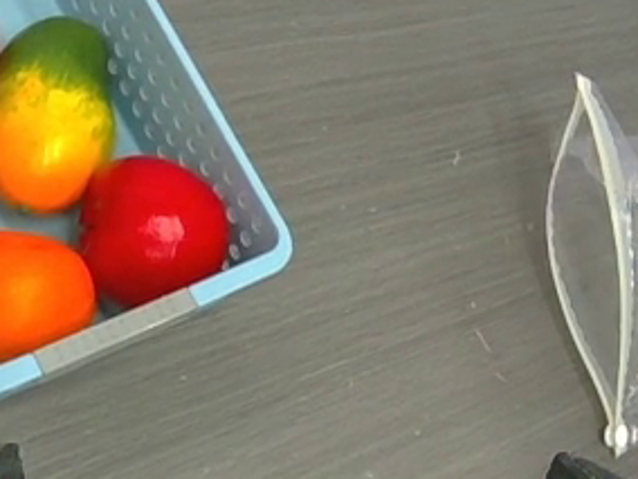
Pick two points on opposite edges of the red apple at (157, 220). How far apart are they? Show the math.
Physical size ≈ 7.2 cm
Opposite edges: (84, 253), (215, 195)
Size in pixels = √((215 − 84)² + (253 − 195)²) = 143 px
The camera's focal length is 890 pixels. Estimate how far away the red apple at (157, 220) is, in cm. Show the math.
Depth = focal length × physical size / size in pixels = 890 × 7.2 / 143 = 44.8 cm
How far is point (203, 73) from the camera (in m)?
0.562
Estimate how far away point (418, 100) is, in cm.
62.7
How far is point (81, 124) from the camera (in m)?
0.449
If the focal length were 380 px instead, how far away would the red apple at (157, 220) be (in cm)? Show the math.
Depth = focal length × physical size / size in pixels = 380 × 7.2 / 143 = 19.1 cm
